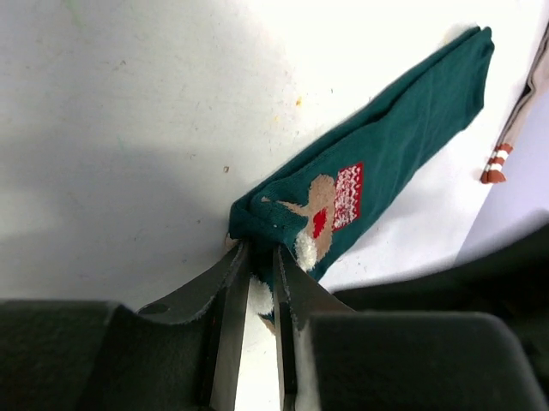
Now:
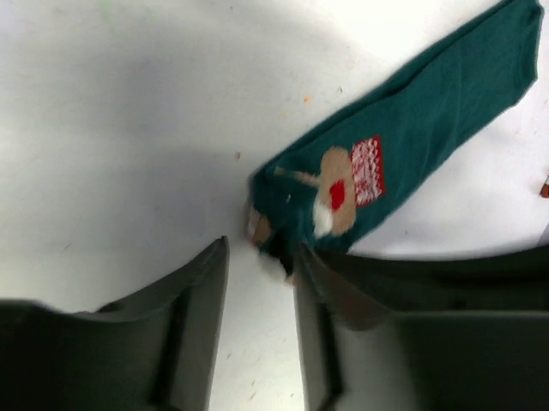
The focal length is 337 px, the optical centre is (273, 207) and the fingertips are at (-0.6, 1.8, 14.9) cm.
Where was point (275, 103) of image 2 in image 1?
[267, 107]
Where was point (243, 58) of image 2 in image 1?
[235, 55]
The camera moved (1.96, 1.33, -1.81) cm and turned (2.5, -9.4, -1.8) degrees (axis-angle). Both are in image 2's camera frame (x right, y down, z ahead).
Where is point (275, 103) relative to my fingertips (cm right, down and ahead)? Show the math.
Match in image 1: (267, 107)
Lens distortion: small
Corrected for the turn = (267, 107) rotated by (-2.5, 9.4, 1.8) degrees = (325, 123)
Disparity in x = 325 − 275 = 50 px
Pixels from centre = 325 − 273 = 52 px
Depth = (focal length × move right − pixels from centre × move ahead) ÷ disparity = (337 × 1.96 − 52 × (-1.81)) ÷ 50 = (660.52 − (-94.12)) ÷ 50 = 754.64 ÷ 50 = 15.1 cm
Right of the camera = (x − centre x) × depth ÷ focal length = (275 − 273) × 15.1 ÷ 337 = 0.1 cm
Down from the camera = (y − centre y) × depth ÷ focal length = (103 − 207) × 15.1 ÷ 337 = -4.7 cm
From the fingertips = (right, down, depth) − fingertips = (0.1, -4.7, 15.1) − (-0.6, 1.8, 14.9) = (0.7, -6.5, 0.2) cm
Between the fingers? no
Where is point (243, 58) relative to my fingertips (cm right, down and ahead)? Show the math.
Match in image 1: (235, 55)
Lens distortion: small
Corrected for the turn = (235, 55) rotated by (-2.5, 9.4, 1.8) degrees = (295, 73)
Disparity in x = 295 − 243 = 52 px
Pixels from centre = 295 − 273 = 22 px
Depth = (focal length × move right − pixels from centre × move ahead) ÷ disparity = (337 × 1.96 − 22 × (-1.81)) ÷ 52 = (660.52 − (-39.82)) ÷ 52 = 700.34 ÷ 52 = 13.5 cm
Right of the camera = (x − centre x) × depth ÷ focal length = (243 − 273) × 13.5 ÷ 337 = -1.2 cm
Down from the camera = (y − centre y) × depth ÷ focal length = (58 − 207) × 13.5 ÷ 337 = -6.0 cm
From the fingertips = (right, down, depth) − fingertips = (-1.2, -6.0, 13.5) − (-0.6, 1.8, 14.9) = (-0.6, -7.8, -1.4) cm
Between the fingers? no
